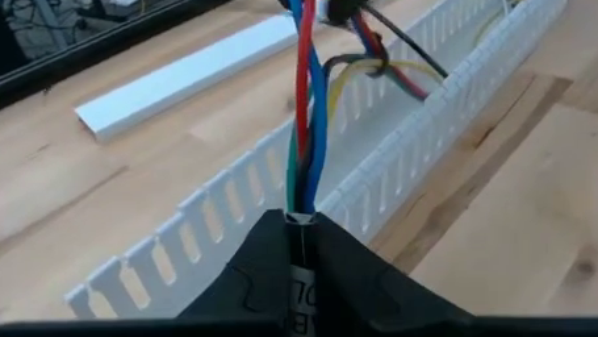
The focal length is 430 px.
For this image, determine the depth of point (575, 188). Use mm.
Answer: 214
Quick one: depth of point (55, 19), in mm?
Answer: 2322
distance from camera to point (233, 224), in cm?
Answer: 20.4
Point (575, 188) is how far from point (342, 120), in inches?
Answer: 4.9
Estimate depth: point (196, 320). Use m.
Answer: 0.035
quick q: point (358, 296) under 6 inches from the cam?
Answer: Yes.
